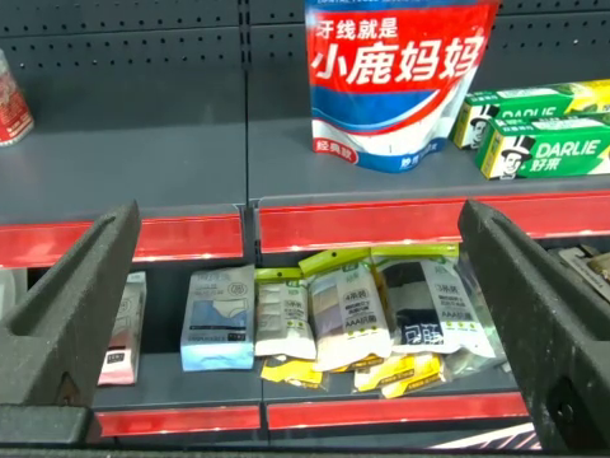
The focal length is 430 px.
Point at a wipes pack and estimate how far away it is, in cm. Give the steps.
Location: (217, 326)
Endpoints: (217, 270), (217, 369)
Apparent span = 369 − 270 = 99 px
True span ≈ 17.9 cm
Depth = focal length × true span ÷ apparent span = 430 × 17.9 ÷ 99 = 77.7 cm
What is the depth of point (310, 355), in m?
0.687
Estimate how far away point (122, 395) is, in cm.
68.6
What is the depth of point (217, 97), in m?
0.524
